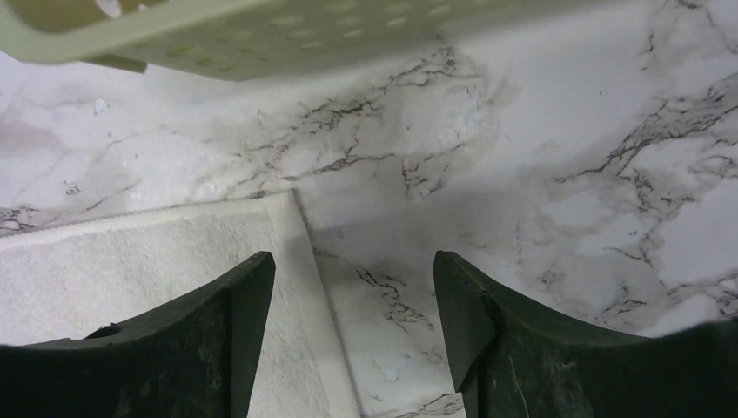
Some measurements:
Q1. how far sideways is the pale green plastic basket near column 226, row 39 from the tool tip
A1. Left 0.031 meters

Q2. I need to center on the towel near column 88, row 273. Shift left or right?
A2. Left

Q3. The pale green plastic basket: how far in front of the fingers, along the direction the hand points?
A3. About 0.016 meters

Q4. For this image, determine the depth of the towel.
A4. About 0.176 meters

